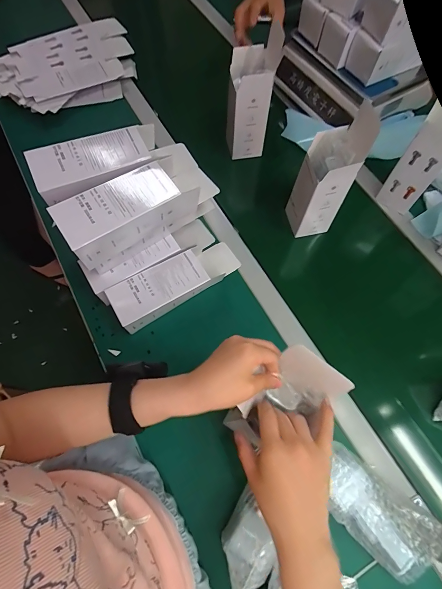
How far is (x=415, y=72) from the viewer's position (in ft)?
2.295

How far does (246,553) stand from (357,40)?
0.890m

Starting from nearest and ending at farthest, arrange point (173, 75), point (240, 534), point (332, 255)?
1. point (240, 534)
2. point (332, 255)
3. point (173, 75)

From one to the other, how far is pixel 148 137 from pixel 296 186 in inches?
11.03

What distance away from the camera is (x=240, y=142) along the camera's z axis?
69.9 cm

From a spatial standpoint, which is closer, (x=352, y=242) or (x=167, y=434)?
(x=167, y=434)

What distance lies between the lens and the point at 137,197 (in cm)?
43.2

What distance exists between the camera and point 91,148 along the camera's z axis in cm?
45.9

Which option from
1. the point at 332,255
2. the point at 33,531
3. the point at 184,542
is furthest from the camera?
the point at 332,255

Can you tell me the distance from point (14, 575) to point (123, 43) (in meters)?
1.034

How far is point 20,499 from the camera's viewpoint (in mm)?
185

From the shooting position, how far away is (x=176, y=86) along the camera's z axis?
57.49 inches

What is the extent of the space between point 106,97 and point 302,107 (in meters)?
0.483

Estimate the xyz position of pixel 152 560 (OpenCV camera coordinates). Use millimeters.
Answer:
(-60, 232, 280)

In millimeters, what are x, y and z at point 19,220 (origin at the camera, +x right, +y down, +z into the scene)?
(-916, -337, 1455)

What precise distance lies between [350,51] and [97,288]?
0.683 meters

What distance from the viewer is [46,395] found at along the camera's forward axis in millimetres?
337

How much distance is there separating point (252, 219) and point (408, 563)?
0.734m

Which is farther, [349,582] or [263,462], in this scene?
[349,582]

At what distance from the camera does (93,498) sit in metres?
0.296

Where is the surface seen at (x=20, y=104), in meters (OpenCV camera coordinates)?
(-0.475, -0.450, 0.761)

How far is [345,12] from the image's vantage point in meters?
0.628

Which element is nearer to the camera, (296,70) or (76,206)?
(76,206)
